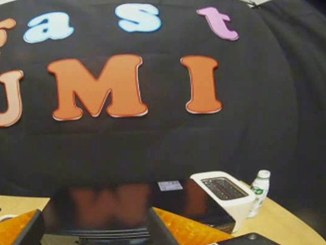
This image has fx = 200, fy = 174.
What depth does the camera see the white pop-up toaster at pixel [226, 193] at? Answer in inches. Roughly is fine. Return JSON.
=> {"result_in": 19}
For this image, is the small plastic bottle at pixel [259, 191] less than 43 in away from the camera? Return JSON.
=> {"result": true}
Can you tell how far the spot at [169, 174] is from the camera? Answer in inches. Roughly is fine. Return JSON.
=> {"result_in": 34}
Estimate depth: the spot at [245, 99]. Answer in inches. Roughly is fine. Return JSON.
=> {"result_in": 35}
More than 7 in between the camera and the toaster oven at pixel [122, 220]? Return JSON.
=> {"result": true}
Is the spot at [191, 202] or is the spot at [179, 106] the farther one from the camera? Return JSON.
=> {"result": "spot at [179, 106]"}
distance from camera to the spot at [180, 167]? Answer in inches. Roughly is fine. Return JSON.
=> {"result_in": 34}
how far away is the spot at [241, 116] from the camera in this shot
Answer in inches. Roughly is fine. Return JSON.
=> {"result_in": 35}
